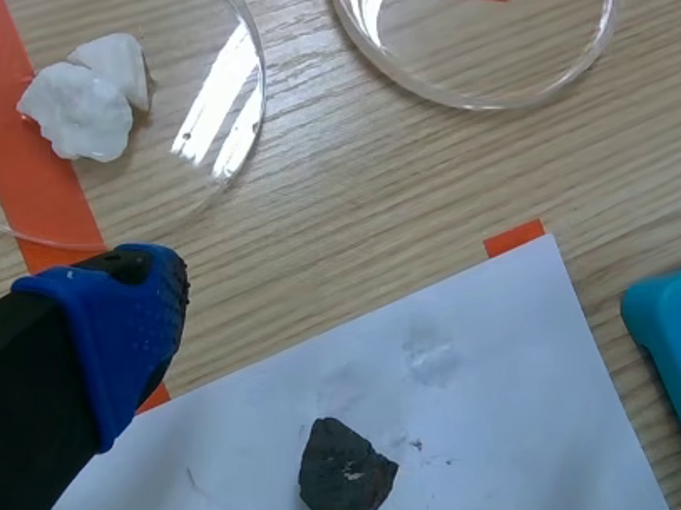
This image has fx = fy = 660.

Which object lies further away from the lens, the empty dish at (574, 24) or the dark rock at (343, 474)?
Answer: The empty dish
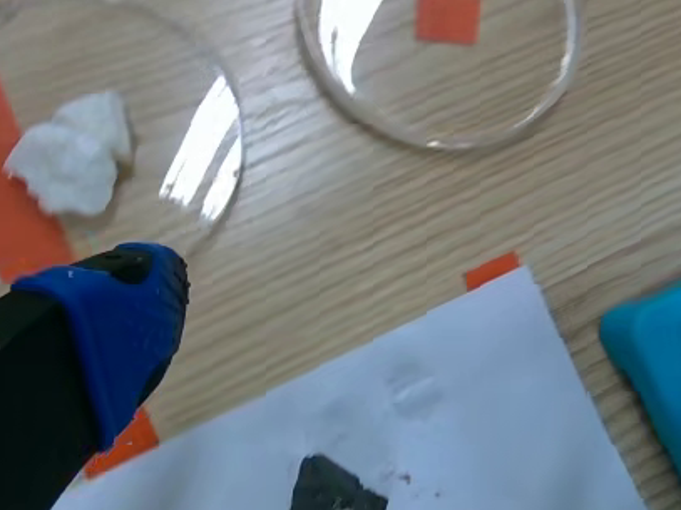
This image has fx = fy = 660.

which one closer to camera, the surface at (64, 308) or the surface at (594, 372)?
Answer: The surface at (64, 308)
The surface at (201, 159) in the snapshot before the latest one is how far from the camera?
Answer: Approximately 19.0 cm
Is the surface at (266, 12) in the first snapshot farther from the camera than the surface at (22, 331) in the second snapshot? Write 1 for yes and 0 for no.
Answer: 1
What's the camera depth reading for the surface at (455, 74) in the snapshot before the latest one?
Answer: Approximately 20.4 cm
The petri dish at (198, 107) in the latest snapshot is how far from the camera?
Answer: Approximately 20.4 cm
